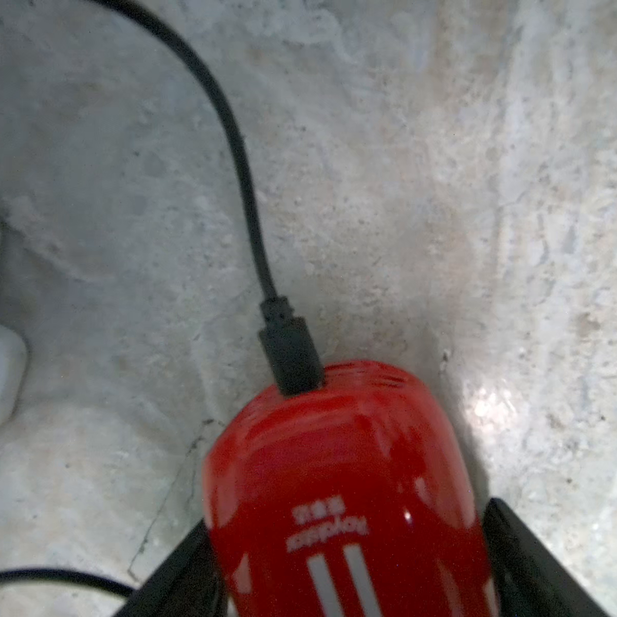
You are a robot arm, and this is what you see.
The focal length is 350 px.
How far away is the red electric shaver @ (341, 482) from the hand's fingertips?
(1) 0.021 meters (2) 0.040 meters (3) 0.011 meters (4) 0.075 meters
2
